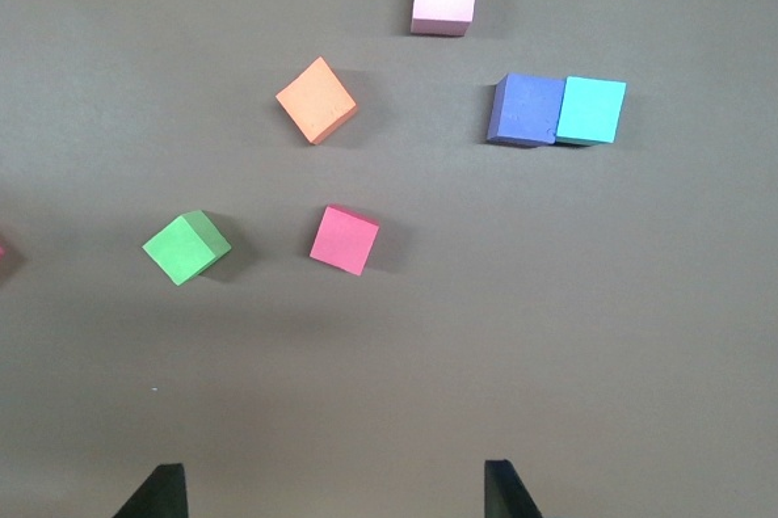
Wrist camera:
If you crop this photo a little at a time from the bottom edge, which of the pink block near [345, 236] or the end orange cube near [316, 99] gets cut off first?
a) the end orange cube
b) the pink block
b
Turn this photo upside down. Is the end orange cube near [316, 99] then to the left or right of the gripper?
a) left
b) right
b
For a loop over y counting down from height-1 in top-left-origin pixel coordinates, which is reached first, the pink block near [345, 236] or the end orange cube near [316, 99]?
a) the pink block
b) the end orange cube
a
